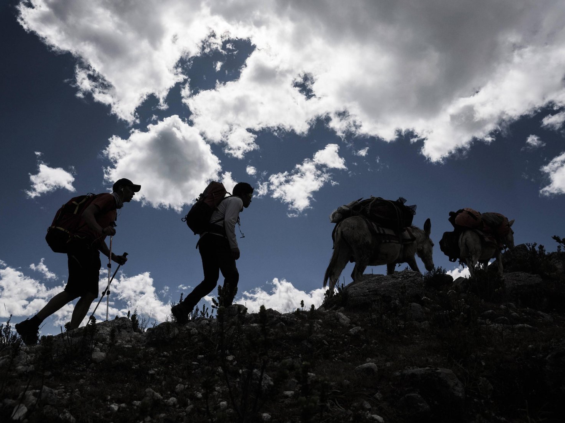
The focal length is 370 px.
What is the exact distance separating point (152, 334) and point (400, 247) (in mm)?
7697

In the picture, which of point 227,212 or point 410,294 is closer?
point 227,212

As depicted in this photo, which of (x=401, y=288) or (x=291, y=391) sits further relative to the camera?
(x=401, y=288)

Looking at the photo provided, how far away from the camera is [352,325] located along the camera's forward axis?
562 cm

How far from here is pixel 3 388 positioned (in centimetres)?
267

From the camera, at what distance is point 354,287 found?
7491mm

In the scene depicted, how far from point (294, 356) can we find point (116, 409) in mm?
2012

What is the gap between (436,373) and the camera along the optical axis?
3252 mm

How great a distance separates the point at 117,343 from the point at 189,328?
2.83ft

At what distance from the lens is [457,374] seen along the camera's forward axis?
11.8ft

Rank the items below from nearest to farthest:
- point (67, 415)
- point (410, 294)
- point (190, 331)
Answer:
point (67, 415) < point (190, 331) < point (410, 294)

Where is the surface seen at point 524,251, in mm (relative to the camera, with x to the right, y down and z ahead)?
(7790, 1291, 11914)

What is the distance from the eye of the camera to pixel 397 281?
7.33 meters

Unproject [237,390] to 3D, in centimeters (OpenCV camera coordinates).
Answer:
(-41, 162, 333)

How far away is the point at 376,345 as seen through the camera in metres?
4.75

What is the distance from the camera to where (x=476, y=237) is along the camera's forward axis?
1067cm

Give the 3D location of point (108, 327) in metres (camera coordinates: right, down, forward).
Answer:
(-2.43, 1.63, 5.13)

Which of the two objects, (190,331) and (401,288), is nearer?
(190,331)

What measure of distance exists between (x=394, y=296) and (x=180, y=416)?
4858 mm

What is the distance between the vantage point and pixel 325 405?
2.12 metres

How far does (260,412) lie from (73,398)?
148cm

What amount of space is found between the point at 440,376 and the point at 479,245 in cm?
860

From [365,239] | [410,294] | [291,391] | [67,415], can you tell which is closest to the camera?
[67,415]
